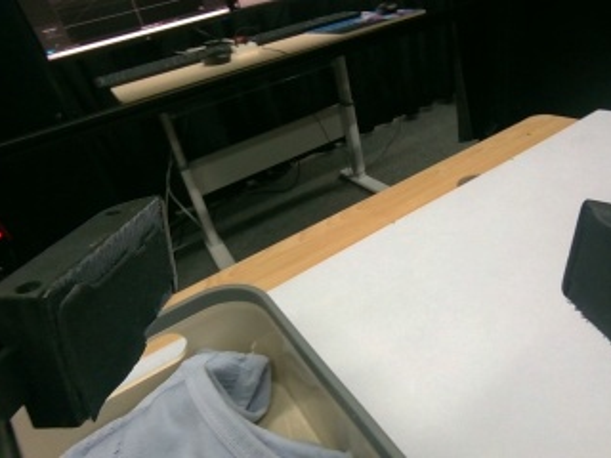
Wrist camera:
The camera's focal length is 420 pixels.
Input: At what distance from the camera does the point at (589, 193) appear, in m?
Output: 0.414 m.
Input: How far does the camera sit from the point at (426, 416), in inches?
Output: I'd say 10.2 in.
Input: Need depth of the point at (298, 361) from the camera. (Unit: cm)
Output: The depth is 23.3 cm.
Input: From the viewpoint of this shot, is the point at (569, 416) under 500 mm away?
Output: yes
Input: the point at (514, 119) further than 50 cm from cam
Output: yes
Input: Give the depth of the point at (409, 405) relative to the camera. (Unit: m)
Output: I'd say 0.268 m.
